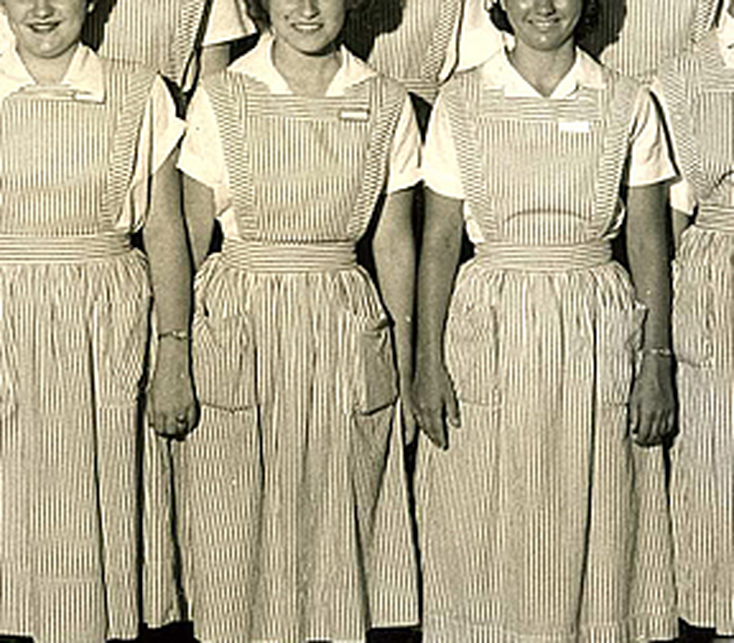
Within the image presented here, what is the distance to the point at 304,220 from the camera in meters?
4.22

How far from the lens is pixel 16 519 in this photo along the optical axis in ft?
13.7

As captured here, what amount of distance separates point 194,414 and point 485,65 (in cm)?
83

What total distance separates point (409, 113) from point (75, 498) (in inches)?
36.2

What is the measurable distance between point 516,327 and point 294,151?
51 centimetres

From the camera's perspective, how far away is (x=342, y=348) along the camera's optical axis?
4.25 metres

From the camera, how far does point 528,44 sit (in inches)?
168

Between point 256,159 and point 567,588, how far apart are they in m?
0.96

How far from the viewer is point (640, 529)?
174 inches

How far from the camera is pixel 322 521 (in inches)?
170

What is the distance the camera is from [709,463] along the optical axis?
4.44m

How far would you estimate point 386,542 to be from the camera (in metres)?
4.40

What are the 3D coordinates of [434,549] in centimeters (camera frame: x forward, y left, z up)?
(441, -12, -42)

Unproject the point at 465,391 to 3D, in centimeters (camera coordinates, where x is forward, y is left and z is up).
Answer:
(433, -18, -13)

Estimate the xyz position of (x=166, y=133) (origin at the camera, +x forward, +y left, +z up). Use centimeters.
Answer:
(421, 36, 33)

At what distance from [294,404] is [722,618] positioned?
0.90 m

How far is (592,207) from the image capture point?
4307 mm

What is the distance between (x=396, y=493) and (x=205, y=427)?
381 mm
